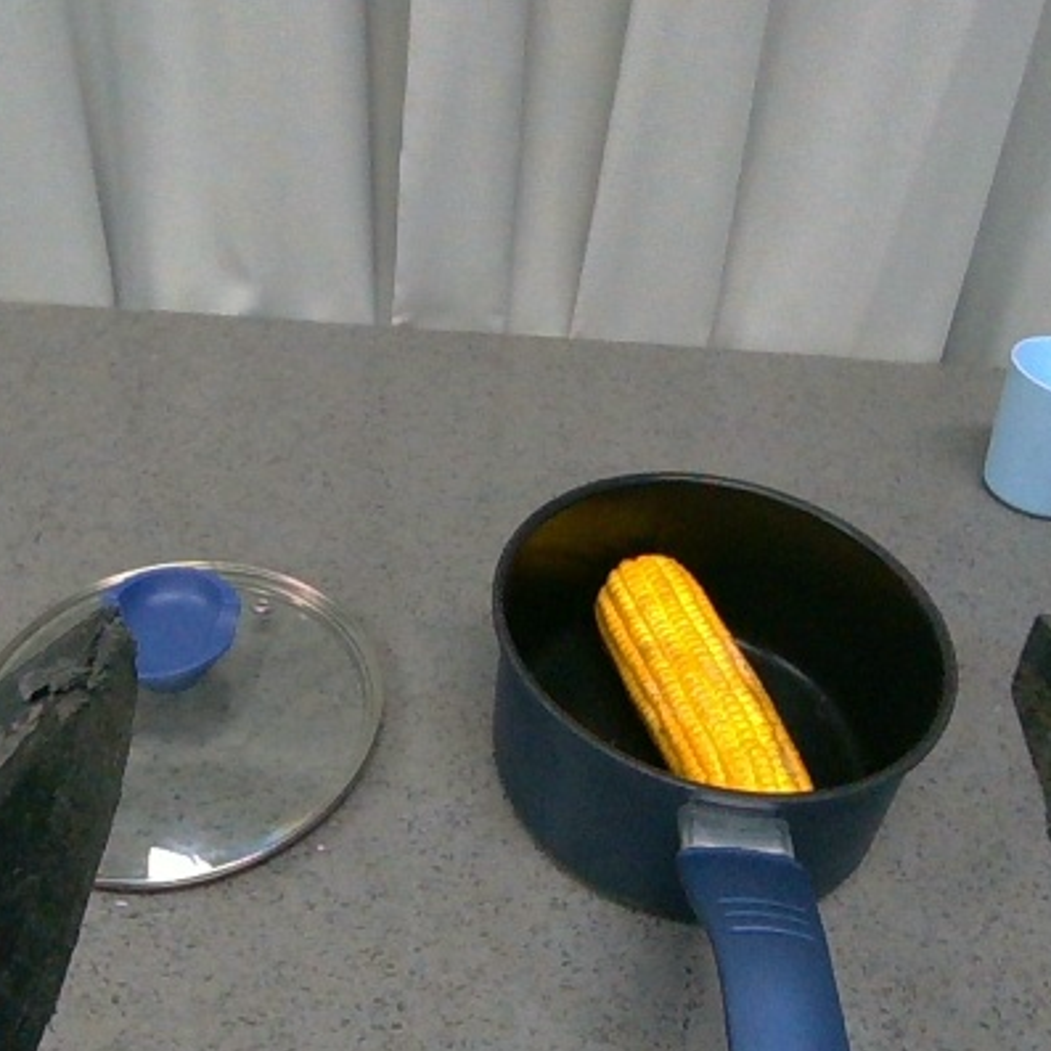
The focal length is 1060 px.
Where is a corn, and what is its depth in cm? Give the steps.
Pixel: (710, 713)
Edges: (641, 715), (744, 661)
Apparent size = sqrt((744 - 641)**2 + (715 - 661)**2) = 116 px
Physical size ~ 4.4 cm
Distance from the camera = focal length * physical size / apparent size = 1060 * 4.4 / 116 = 40.2 cm
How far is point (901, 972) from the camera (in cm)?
36.3
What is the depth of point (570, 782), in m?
0.359
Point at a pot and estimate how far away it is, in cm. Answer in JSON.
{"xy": [837, 628], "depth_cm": 44.4}
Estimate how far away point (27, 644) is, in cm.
46.6
